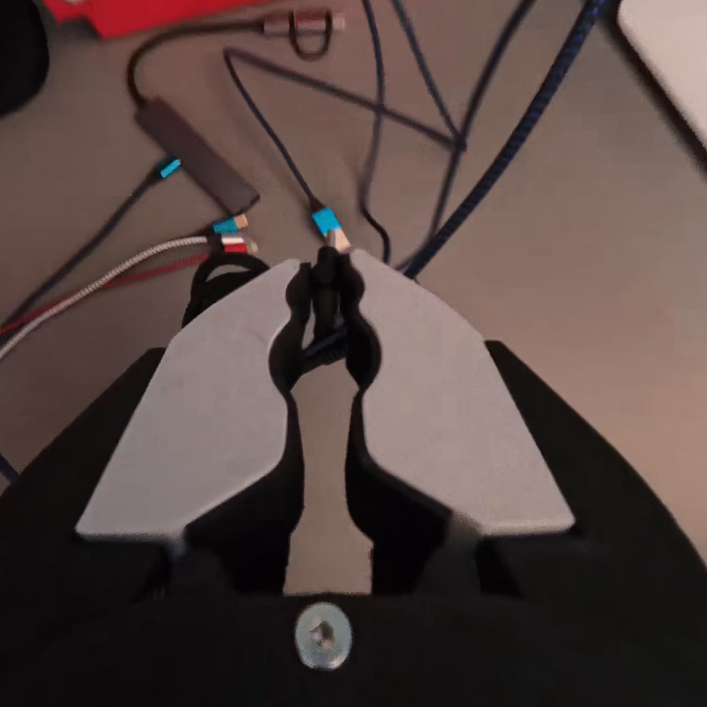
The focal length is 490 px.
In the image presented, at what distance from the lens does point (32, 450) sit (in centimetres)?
27.8

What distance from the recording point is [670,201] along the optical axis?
32.4 cm

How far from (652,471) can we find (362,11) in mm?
360

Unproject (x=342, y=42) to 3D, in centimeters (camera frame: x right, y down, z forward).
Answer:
(-0.8, -22.9, 33.5)

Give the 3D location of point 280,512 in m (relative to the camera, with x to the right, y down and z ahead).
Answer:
(-0.011, 0.023, 0.076)

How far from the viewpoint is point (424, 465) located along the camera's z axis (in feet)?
0.249

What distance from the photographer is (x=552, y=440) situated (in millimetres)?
80

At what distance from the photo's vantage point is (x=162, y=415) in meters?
0.081

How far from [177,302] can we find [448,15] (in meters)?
0.288

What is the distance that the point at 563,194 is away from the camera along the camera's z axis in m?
0.322

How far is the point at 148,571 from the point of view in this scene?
63mm

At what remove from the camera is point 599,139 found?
33.0 centimetres

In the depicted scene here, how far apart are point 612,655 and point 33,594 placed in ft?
0.206

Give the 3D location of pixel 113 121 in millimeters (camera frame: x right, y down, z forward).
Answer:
(-167, -162, 316)

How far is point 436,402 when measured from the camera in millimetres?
85
